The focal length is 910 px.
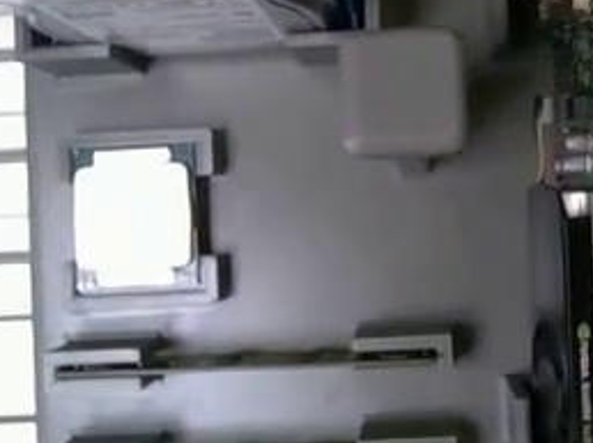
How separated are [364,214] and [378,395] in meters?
0.07

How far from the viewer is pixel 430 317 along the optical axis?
0.34 metres

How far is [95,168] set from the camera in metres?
0.35

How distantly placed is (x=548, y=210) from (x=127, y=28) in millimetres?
146

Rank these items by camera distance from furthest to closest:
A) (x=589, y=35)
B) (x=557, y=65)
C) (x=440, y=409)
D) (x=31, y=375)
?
(x=31, y=375), (x=440, y=409), (x=557, y=65), (x=589, y=35)

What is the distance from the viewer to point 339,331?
0.35 metres

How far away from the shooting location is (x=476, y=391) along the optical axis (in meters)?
0.34

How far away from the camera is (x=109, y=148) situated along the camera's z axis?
0.35 meters

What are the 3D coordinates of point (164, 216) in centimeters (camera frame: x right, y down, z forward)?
(-4.7, -0.2, 34.2)

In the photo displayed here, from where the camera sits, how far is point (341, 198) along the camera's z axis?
13.58 inches

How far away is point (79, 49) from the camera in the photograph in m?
0.32

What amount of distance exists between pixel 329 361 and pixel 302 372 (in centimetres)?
1.5

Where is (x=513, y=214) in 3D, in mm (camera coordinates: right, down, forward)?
(82, -3, 335)

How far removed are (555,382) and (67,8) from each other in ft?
0.61

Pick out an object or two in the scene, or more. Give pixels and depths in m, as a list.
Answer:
- nearer-to-chip stick (253, 352): 0.351 m
- square silver processor chip (132, 219): 0.343 m

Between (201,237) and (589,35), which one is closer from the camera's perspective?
(589,35)

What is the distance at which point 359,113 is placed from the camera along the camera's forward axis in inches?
8.12

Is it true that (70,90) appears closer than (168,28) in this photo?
No
